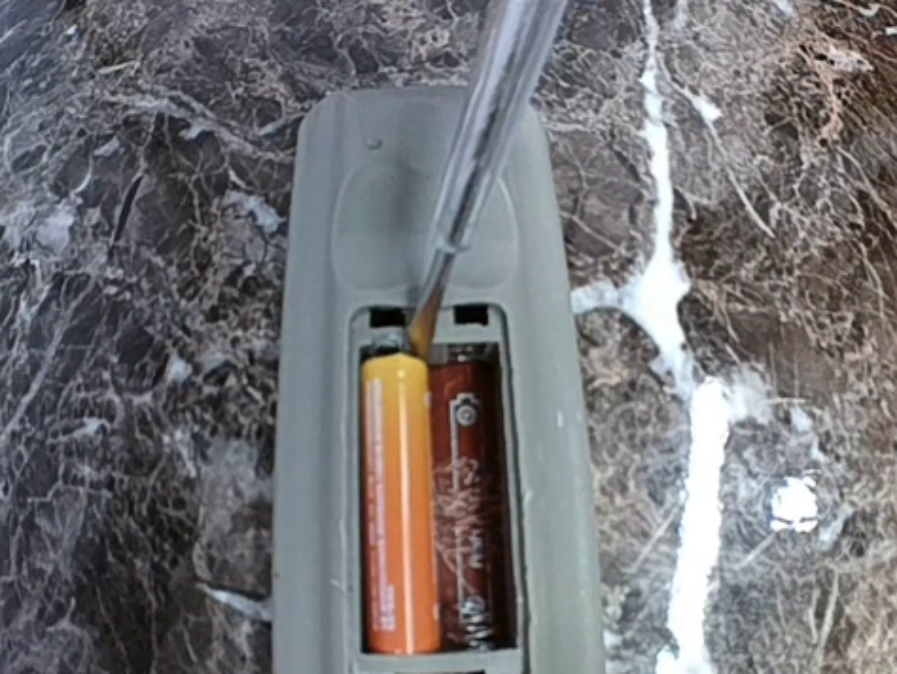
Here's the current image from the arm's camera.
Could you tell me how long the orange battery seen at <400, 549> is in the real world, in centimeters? Approx. 4.2 cm.
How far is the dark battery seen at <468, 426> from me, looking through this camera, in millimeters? Approx. 98 mm.
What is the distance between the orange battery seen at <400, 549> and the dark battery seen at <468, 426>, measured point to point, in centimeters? Approx. 2.2 cm.
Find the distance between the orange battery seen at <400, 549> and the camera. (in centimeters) Approx. 8.6 cm.
